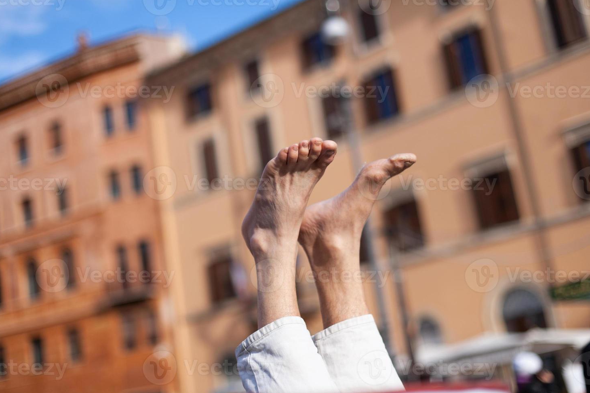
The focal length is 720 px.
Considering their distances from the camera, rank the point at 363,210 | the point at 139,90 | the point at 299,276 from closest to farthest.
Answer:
the point at 363,210 < the point at 299,276 < the point at 139,90

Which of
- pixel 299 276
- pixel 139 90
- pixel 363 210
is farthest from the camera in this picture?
pixel 139 90

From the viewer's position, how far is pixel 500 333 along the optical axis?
15.5 meters

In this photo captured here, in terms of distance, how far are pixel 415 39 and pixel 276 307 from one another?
52.7 ft

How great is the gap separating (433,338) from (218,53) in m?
10.5

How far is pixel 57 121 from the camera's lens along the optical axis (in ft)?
87.2

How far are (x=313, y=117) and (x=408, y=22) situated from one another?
3.56 metres

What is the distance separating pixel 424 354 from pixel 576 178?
515 cm

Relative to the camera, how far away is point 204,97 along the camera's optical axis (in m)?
22.1

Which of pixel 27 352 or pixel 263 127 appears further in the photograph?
pixel 27 352

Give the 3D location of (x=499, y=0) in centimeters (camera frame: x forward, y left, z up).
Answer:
(1603, -453, 434)

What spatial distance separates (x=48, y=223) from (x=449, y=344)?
16.1 m

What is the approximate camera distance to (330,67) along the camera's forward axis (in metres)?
19.1

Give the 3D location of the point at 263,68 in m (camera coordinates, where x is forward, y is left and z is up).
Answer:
(20.56, 0.89, 3.65)

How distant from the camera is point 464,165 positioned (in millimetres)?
16390

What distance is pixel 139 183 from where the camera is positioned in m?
23.7

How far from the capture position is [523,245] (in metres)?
15.3

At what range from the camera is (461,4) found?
16684 mm

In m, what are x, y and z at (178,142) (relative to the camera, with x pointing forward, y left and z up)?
(22.70, 3.65, 1.70)

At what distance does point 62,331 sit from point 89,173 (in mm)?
5452

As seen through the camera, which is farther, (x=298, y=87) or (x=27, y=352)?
(x=27, y=352)

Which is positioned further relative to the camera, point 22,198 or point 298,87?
point 22,198

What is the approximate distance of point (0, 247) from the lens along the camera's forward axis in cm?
2742
